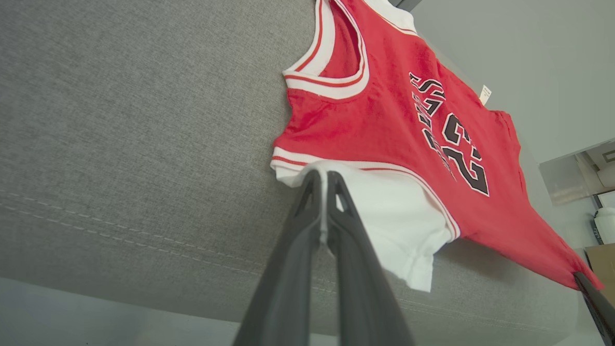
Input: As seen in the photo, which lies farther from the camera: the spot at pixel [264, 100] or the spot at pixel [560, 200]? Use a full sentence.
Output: Checking the spot at pixel [264, 100] against the spot at pixel [560, 200], the farther from the camera turns out to be the spot at pixel [560, 200].
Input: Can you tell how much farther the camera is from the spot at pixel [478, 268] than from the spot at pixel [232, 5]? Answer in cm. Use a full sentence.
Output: With the spot at pixel [232, 5] set to zero depth, the spot at pixel [478, 268] sits at 9.0 centimetres.
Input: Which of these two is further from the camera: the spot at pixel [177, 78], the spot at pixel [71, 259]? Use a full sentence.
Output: When the spot at pixel [177, 78] and the spot at pixel [71, 259] are compared by camera distance, the farther is the spot at pixel [177, 78].
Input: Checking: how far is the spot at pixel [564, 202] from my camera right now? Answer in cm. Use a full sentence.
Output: Along the camera's viewing axis, the spot at pixel [564, 202] is 220.3 centimetres out.
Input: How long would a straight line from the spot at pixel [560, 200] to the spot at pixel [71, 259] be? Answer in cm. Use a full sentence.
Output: The distance from the spot at pixel [560, 200] to the spot at pixel [71, 259] is 318.0 centimetres.
